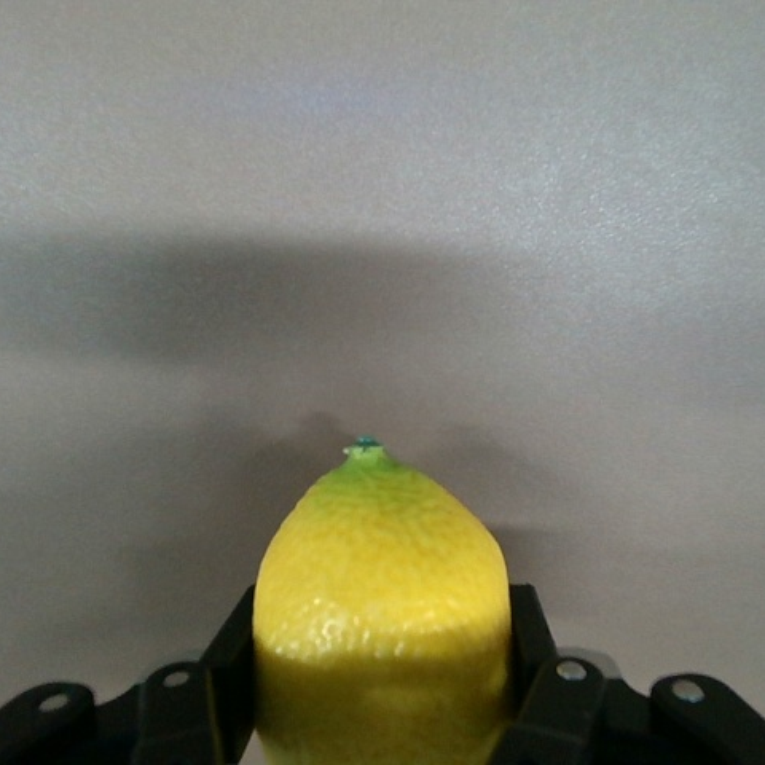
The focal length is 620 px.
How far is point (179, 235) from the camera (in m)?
0.159
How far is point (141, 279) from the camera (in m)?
0.161
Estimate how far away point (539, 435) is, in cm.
17.1
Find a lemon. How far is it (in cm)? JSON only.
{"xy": [381, 628], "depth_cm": 11.7}
